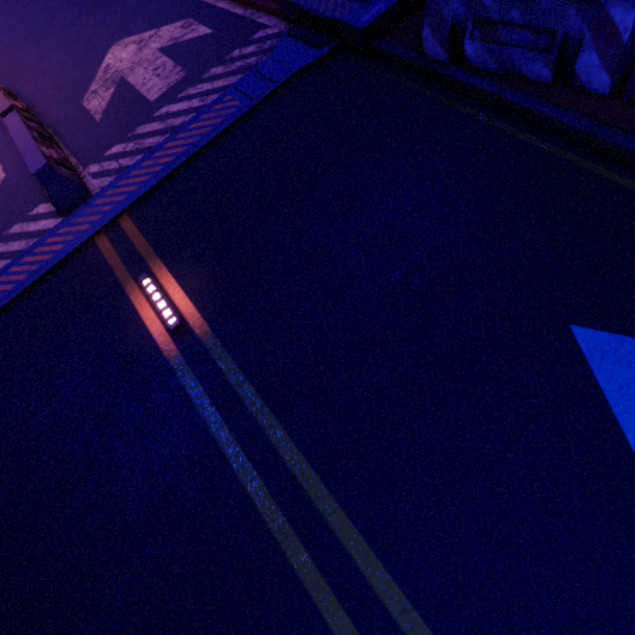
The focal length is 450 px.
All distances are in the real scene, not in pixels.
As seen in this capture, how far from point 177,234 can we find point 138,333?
64.6 inches

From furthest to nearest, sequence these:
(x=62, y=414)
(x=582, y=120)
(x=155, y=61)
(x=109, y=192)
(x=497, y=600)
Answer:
(x=155, y=61) > (x=109, y=192) > (x=62, y=414) > (x=582, y=120) > (x=497, y=600)

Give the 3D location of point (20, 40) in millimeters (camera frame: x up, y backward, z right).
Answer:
(7795, -12806, -8415)

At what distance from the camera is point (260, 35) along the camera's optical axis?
8732 millimetres

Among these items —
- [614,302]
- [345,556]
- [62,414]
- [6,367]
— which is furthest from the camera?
[6,367]

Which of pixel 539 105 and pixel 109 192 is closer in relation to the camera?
pixel 539 105

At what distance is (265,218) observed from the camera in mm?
6260

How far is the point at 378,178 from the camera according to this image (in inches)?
236

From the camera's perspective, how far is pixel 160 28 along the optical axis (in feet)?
33.7

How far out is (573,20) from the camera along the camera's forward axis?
5.10 meters

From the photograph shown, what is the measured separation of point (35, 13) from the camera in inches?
531

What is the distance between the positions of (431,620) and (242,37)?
9762mm

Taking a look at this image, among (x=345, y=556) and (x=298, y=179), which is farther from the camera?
(x=298, y=179)

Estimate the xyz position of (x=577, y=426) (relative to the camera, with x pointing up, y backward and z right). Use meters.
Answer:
(-0.94, -3.88, 2.19)

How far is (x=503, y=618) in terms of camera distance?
11.0ft

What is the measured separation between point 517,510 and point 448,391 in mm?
1148

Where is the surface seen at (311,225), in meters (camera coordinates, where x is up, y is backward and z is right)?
(1.18, -5.94, -0.10)

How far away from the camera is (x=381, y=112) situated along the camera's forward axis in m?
6.62

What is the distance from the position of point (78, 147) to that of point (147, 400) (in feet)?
20.2

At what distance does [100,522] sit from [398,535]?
319 centimetres

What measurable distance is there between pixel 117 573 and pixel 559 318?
198 inches

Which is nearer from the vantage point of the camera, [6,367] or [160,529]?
[160,529]

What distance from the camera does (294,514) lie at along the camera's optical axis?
4.17 m
